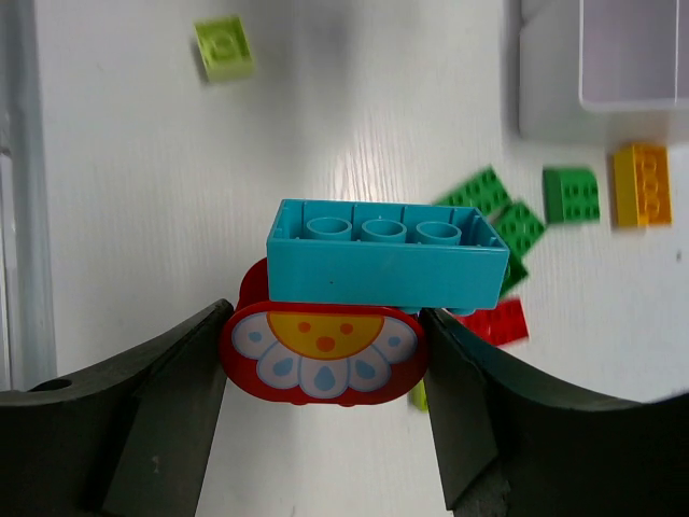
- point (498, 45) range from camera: 33.2 centimetres
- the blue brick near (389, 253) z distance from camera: 10.8 centimetres
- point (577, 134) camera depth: 31.0 centimetres
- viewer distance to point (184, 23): 29.1 centimetres
